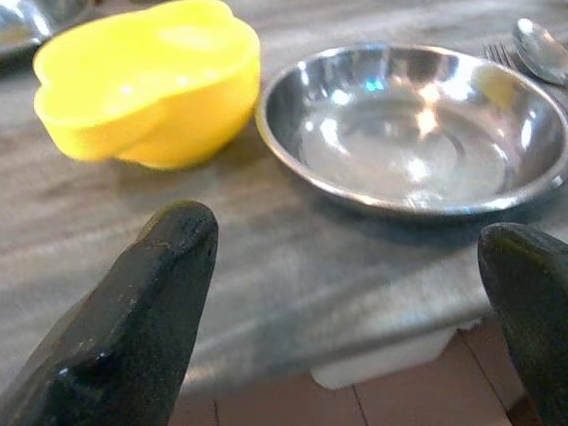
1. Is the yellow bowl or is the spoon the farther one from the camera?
spoon
